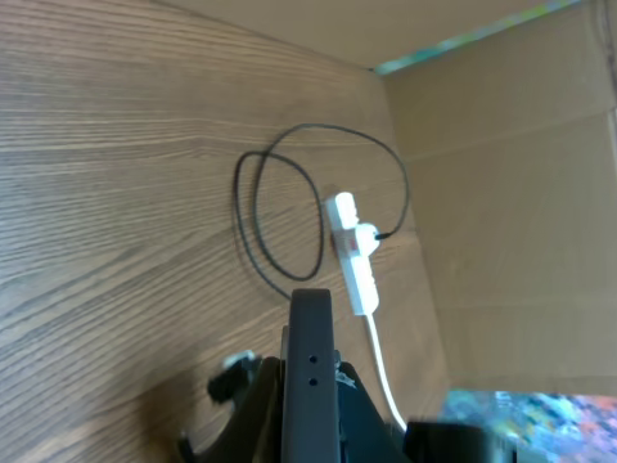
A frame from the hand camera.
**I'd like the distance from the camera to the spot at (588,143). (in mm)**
813

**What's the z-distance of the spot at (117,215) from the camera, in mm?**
381

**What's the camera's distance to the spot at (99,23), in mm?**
396

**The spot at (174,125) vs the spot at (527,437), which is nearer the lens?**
spot at (174,125)

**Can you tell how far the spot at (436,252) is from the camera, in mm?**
1015

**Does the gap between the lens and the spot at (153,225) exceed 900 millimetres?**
no

